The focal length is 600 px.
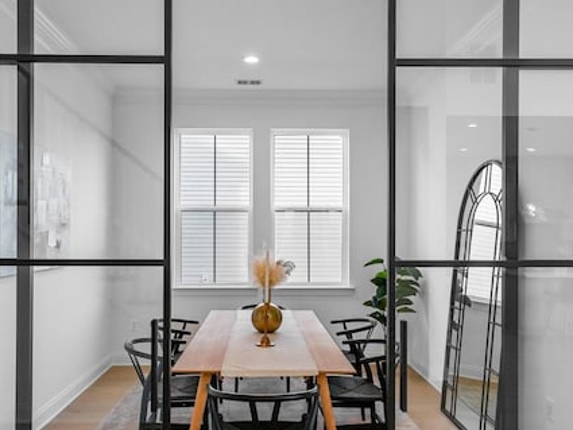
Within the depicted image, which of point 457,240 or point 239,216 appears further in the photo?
point 239,216

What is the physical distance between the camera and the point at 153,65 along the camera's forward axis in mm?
1731

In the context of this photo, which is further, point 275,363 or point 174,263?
point 174,263

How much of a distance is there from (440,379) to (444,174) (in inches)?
23.6

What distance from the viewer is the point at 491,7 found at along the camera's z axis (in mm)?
1789

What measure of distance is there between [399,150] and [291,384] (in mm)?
3690

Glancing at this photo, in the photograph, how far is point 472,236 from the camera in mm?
1734

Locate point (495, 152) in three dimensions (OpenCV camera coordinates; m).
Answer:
(0.60, -0.18, 1.76)

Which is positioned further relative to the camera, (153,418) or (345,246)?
(345,246)

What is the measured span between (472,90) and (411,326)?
71cm

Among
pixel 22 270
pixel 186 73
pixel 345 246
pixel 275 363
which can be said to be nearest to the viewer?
pixel 22 270

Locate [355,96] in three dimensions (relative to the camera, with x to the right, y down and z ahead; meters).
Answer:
(0.68, -1.18, 6.01)

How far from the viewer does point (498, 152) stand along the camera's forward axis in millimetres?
1758

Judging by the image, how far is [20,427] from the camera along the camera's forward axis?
166cm

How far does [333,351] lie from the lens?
3.16 metres

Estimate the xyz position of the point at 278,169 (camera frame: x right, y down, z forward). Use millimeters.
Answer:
(-85, -467, 6123)

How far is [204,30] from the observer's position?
13.7 feet

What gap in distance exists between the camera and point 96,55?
1716 mm

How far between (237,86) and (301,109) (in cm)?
71

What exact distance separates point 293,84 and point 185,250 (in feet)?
6.39

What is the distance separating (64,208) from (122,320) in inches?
14.3

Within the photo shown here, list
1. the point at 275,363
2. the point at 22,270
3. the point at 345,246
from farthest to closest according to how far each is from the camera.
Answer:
the point at 345,246, the point at 275,363, the point at 22,270

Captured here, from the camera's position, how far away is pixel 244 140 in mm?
6028
